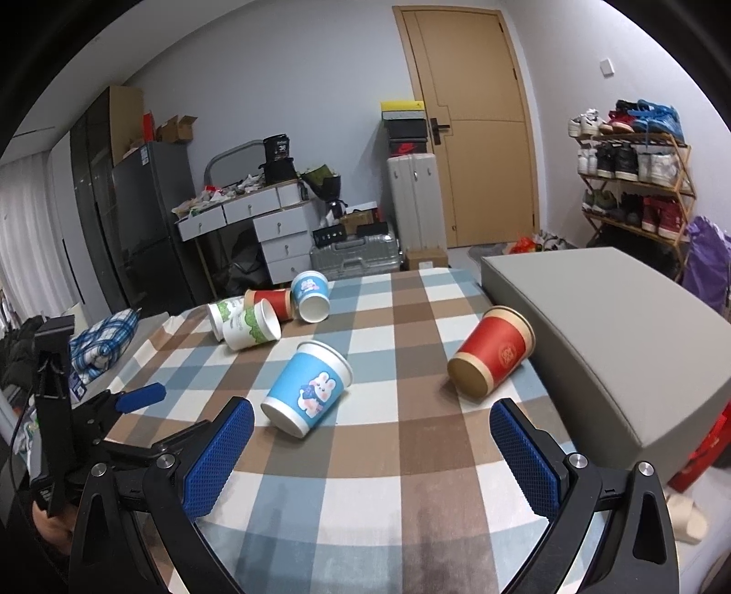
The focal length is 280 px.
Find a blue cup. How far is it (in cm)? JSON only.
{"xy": [315, 376], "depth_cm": 26.4}
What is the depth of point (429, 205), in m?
1.539
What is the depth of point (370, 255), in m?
1.461
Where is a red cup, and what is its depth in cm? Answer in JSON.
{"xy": [503, 337], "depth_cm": 26.1}
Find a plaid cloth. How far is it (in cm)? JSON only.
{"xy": [399, 494], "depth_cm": 19.5}
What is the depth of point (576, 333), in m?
0.245
